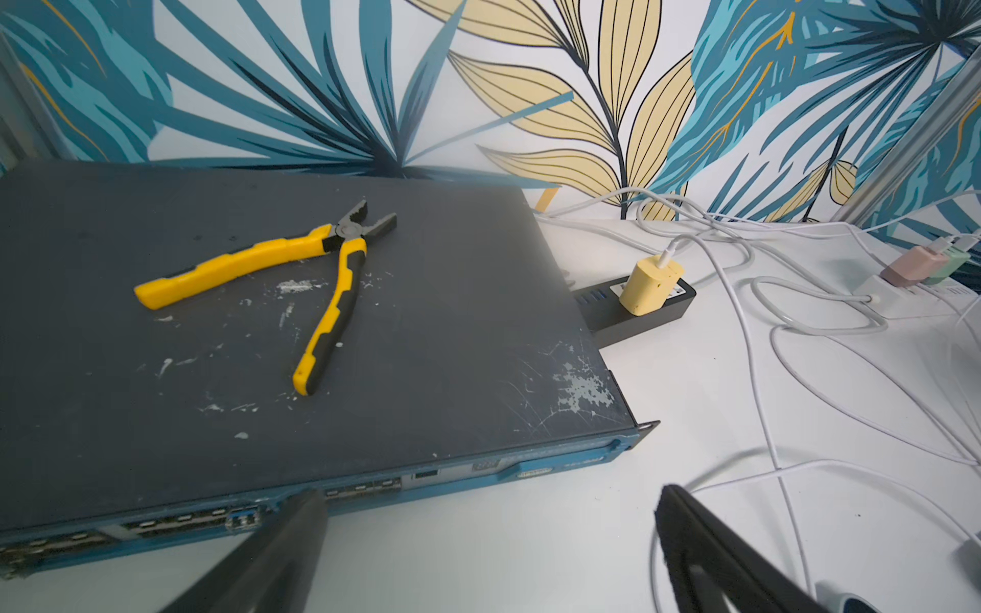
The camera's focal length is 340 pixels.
How far forward until the jaws are level with the network switch near (371, 318), in centimetres?
Answer: ~15.0 centimetres.
Which way is the network switch near (371, 318) from the fingertips, left or right, and how far, in centimetres?
Answer: Left 8.4 centimetres.
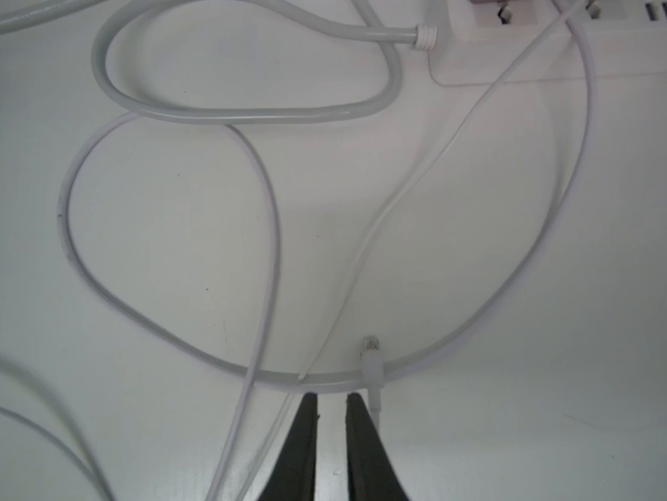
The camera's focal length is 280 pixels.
How far forward until the jaws are level with the white power strip near (622, 54), in centimetres?
Answer: ~13.8 centimetres.
Which way is the white power strip near (622, 54) from the fingertips, left or right, and how far, in centimetres?
Answer: Right 17.4 centimetres.
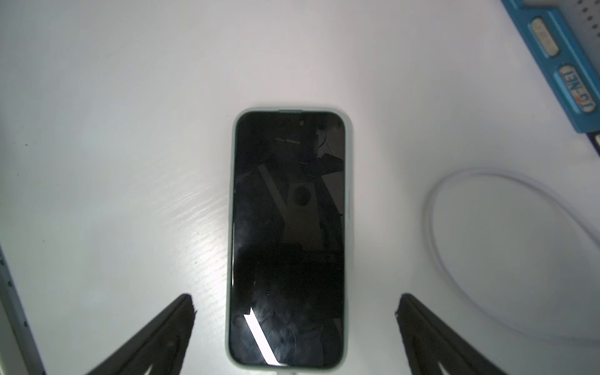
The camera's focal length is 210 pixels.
How far forward until the jaws are level with the phone near (289, 239), in centimetres?
Answer: ~3.9 centimetres.
Which way is the phone near (289, 239) from the fingertips, left or right, and how far, in centimetres?
Answer: Left 0.4 centimetres.
